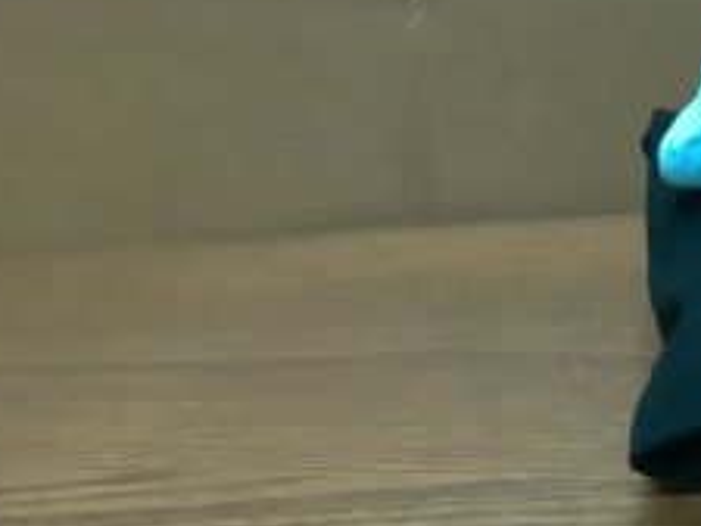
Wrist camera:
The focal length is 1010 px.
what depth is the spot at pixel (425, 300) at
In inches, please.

21.9 inches.

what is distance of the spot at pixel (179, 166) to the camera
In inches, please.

26.1 inches.

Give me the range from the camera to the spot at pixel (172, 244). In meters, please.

0.686 meters.

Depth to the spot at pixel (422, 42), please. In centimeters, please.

59.4 centimeters.

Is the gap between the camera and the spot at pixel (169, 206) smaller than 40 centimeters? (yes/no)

No.

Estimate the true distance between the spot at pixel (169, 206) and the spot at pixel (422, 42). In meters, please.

0.206 meters.

